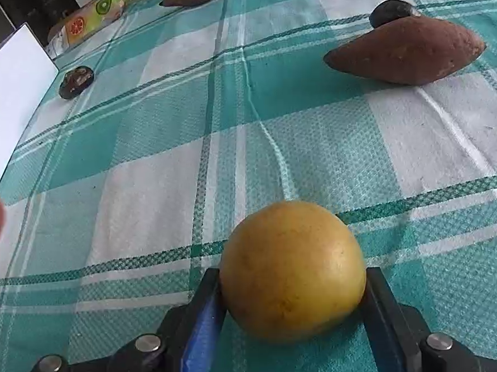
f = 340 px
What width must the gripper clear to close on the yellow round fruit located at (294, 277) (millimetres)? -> 46 mm
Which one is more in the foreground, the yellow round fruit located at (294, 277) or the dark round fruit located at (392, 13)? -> the yellow round fruit
